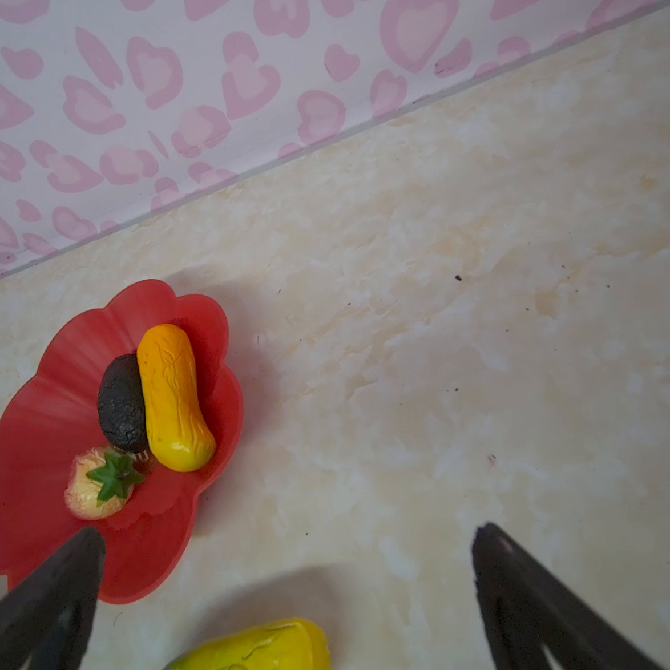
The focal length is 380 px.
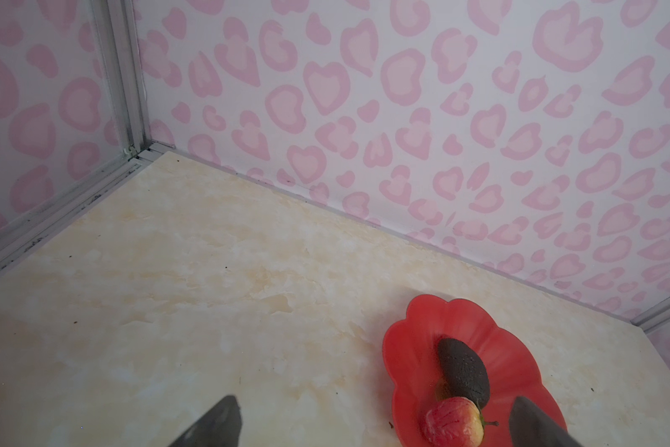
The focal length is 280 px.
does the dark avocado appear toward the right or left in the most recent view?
right
